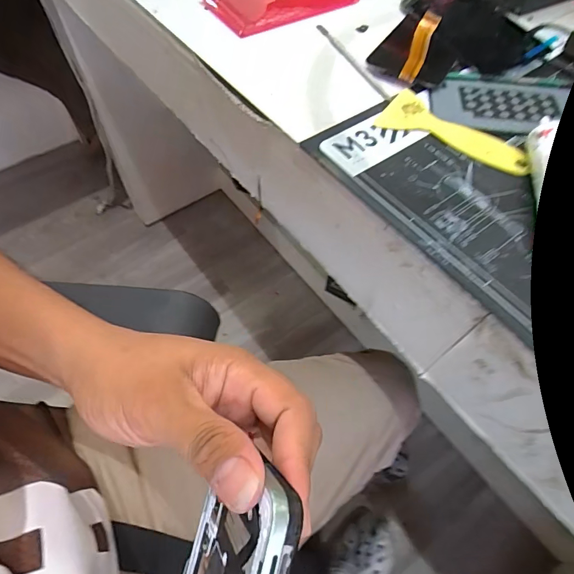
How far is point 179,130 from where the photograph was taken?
1.044 metres

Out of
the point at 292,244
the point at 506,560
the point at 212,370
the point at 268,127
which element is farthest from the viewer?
the point at 292,244

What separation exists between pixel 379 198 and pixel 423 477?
0.819 metres

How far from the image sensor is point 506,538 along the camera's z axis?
2.659 feet

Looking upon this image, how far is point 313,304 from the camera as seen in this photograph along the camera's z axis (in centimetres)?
113.9

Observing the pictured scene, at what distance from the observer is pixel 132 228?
1.246 meters

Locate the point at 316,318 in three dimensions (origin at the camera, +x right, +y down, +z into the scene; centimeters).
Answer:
(8.2, 8.9, 113.4)

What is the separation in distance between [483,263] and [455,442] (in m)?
0.773

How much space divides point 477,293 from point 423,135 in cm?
15.0

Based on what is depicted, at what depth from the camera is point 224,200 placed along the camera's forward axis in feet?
4.196

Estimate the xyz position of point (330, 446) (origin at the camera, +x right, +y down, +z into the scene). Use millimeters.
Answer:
(45, 164, 415)

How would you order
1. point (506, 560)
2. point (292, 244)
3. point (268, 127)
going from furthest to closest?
point (292, 244)
point (506, 560)
point (268, 127)

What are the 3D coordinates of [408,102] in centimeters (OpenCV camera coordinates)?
(10.3, -15.7, 34.5)

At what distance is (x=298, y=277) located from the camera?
1170 millimetres

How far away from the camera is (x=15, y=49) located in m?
1.012

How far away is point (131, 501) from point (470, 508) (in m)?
0.782

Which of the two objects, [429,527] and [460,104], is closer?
[460,104]

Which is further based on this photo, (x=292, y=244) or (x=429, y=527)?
(x=292, y=244)

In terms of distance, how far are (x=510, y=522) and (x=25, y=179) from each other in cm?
167.9

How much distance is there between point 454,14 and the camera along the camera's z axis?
43.8cm

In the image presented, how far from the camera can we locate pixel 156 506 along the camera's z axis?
1.112 feet

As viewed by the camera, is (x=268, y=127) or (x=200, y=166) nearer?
(x=268, y=127)

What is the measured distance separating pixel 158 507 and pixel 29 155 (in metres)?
1.370
